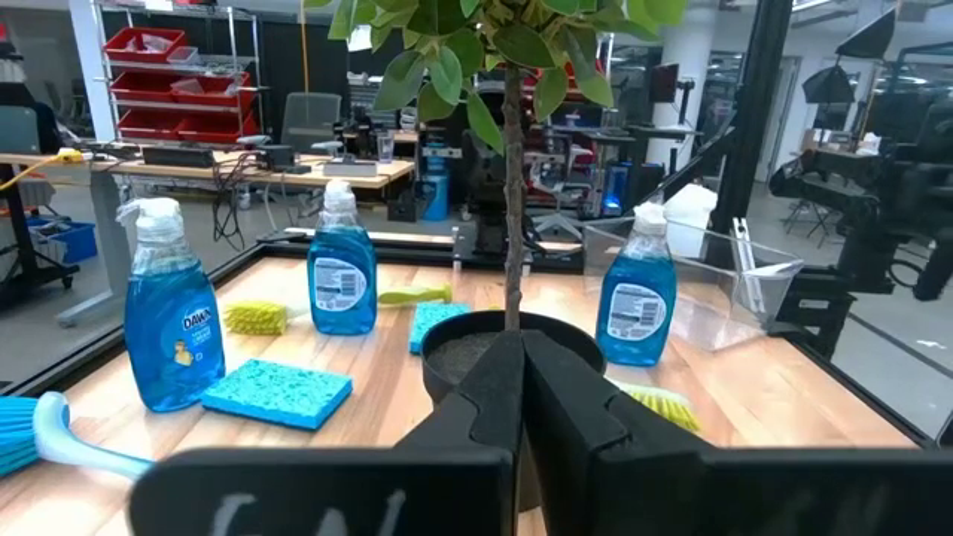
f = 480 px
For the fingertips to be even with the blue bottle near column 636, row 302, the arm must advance 34.6 centimeters.
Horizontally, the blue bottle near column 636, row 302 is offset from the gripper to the right.
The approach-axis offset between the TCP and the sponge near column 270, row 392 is 24.0 centimeters.
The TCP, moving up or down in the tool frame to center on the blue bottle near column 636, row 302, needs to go 13.7 centimeters down.
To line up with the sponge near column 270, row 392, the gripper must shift left.
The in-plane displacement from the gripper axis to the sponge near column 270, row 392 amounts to 18.4 centimeters left and 17.2 centimeters down.
